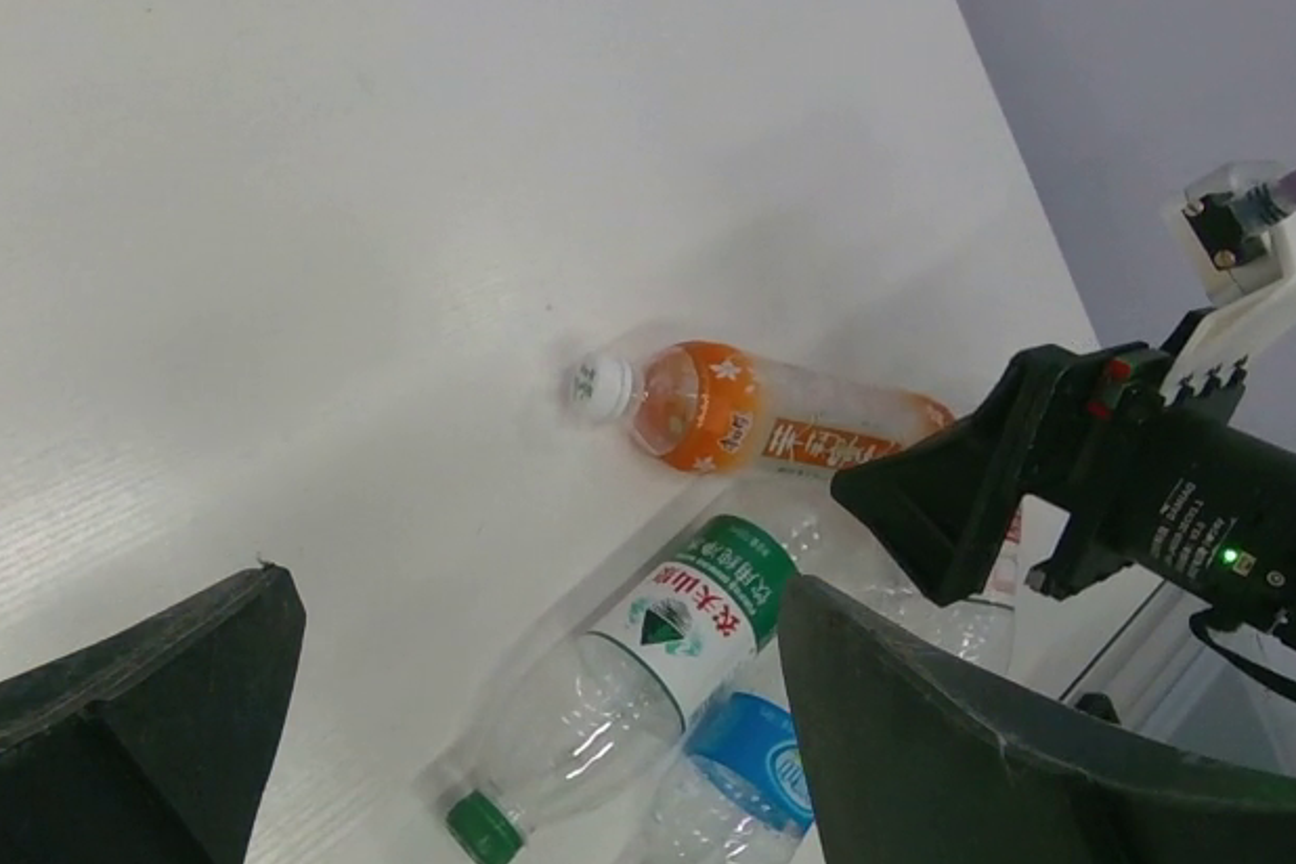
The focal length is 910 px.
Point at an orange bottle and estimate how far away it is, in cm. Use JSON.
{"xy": [726, 409], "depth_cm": 41.3}
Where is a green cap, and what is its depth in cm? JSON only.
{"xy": [481, 825], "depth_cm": 36.8}
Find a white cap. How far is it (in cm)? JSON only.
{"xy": [605, 378], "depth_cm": 40.6}
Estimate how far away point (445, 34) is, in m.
0.433
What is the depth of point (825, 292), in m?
0.531
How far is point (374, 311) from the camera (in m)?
0.406
